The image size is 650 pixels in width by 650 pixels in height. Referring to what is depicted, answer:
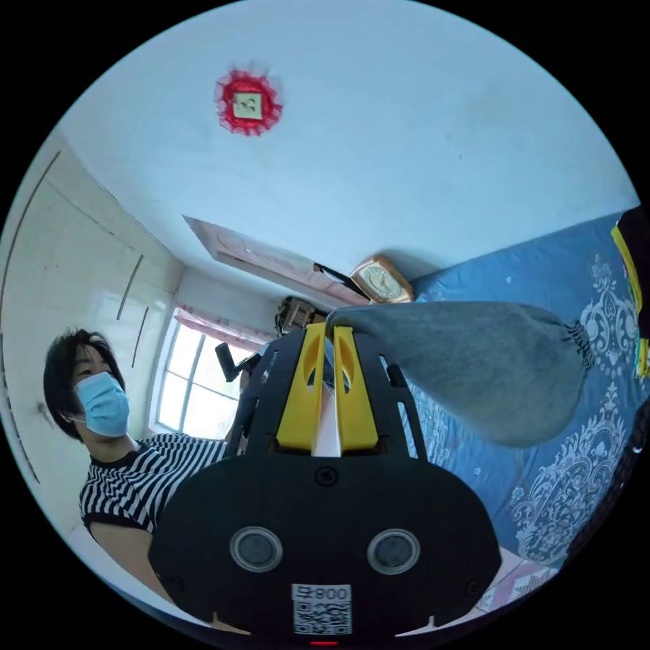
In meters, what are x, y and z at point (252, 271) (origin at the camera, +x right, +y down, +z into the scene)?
(-0.966, -0.784, 2.290)

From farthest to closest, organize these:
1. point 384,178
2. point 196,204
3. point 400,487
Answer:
point 196,204 → point 384,178 → point 400,487

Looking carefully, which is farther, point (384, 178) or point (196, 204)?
point (196, 204)

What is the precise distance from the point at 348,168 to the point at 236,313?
125.54 inches

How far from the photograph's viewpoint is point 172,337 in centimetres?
296.7

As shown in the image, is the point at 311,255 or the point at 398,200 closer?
the point at 398,200

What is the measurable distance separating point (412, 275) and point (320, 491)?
1207 mm

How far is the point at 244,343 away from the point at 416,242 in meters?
3.243

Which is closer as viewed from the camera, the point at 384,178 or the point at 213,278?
the point at 384,178

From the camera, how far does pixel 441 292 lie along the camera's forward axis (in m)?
0.831

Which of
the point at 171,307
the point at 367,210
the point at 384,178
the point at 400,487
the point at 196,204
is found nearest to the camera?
the point at 400,487

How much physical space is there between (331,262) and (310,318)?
4.883ft

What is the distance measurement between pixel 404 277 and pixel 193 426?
440.6cm

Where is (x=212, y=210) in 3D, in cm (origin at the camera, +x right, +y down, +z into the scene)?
(-78.3, -84.0, 100.9)

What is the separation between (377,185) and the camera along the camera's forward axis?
1.809 ft

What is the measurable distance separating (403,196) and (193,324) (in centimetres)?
373.5

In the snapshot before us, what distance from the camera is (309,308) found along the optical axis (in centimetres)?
262.7

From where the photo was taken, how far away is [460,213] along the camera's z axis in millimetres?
498

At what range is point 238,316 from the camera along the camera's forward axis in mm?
3212

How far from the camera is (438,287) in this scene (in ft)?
2.808

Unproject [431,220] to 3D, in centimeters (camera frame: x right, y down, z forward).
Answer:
(41.5, -43.8, 60.0)

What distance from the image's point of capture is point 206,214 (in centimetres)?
107.4

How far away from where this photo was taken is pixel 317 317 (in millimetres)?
2847
